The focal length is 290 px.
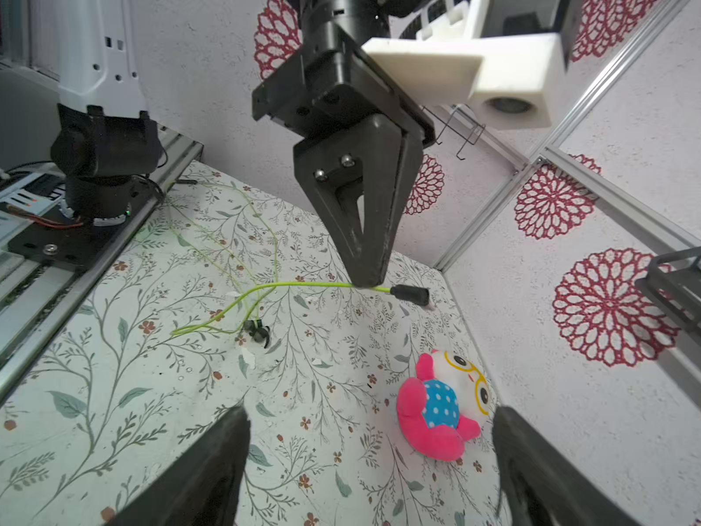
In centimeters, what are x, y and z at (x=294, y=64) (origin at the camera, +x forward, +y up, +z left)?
(14.5, 9.1, 2.7)

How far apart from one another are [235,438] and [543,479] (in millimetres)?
83

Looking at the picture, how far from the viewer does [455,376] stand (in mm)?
474

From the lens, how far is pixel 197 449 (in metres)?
0.078

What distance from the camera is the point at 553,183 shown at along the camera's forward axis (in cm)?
70.3

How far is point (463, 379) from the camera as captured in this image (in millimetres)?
473

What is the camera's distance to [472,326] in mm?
785

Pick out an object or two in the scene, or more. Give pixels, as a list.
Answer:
- plug [411,293]

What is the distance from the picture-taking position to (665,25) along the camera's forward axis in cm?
57.3

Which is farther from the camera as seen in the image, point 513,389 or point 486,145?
point 486,145

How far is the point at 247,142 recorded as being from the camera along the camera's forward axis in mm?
696

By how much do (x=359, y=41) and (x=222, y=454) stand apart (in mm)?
201

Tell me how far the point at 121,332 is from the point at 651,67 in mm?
1040

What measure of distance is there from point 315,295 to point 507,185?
61.8cm

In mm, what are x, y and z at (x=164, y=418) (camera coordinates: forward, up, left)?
(316, -147, 187)

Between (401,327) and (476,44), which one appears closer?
(476,44)

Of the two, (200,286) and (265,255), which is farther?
(265,255)

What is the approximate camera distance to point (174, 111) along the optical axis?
651mm
